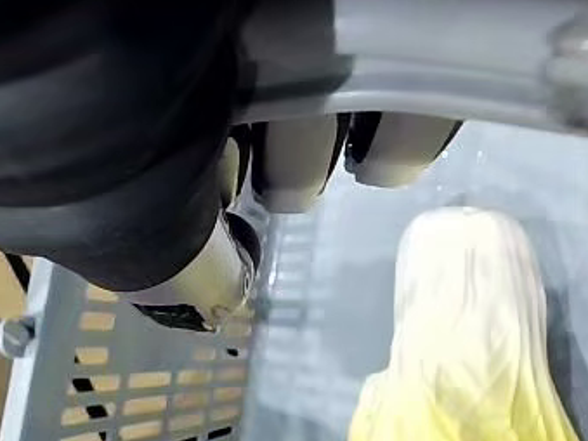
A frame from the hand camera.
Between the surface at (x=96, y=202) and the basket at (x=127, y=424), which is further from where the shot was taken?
The basket at (x=127, y=424)
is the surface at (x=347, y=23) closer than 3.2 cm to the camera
Nope
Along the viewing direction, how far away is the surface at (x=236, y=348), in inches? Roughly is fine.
~13 in
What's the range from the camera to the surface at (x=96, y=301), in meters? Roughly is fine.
~0.24 m
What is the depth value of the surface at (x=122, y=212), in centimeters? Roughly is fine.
~6 cm
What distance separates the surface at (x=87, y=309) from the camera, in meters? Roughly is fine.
~0.23 m
